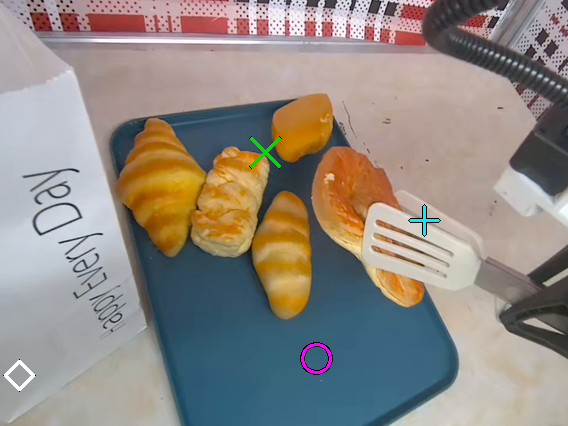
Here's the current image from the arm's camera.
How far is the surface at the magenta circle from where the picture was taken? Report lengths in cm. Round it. 38
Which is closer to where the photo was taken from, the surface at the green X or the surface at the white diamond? surface at the white diamond
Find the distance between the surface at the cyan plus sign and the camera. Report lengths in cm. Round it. 29
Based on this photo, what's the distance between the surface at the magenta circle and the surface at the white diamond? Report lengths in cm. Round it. 23
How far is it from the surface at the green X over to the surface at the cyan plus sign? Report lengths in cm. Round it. 25
